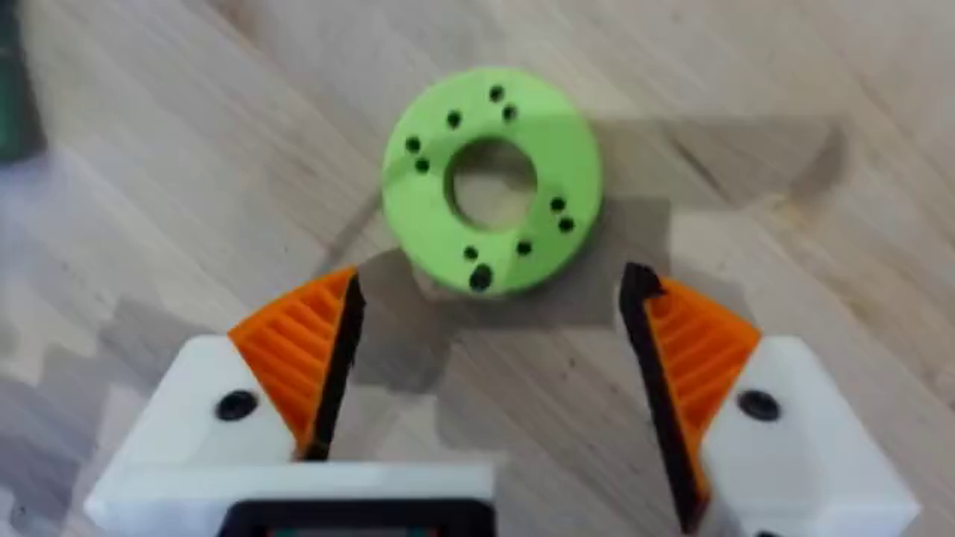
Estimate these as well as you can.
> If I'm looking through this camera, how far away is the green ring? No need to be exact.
approx. 21 centimeters
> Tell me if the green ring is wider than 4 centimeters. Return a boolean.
true
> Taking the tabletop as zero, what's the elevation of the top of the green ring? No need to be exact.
approx. 2 centimeters
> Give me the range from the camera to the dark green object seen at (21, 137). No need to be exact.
approx. 24 centimeters
